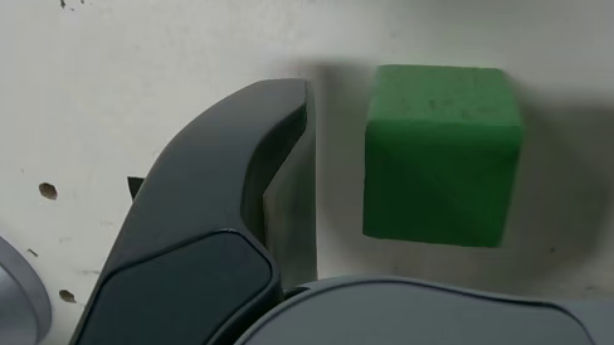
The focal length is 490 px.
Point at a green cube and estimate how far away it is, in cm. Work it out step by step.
Position in the image: (442, 156)
Edge pixels: (364, 150), (519, 159)
Apparent span = sqrt((519 - 364)^2 + (159 - 150)^2) = 155 px
Real span ≈ 3.6 cm
Distance from the camera = focal length * real span / apparent span = 490 * 3.6 / 155 = 11.4 cm
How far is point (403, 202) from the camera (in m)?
0.123
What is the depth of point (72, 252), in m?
0.228
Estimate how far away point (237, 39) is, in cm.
15.9
